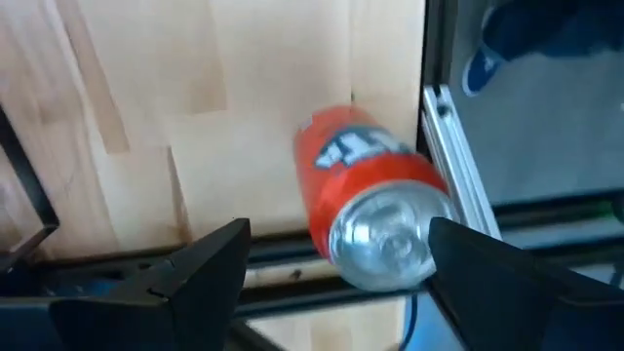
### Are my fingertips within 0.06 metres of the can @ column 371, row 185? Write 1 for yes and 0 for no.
1

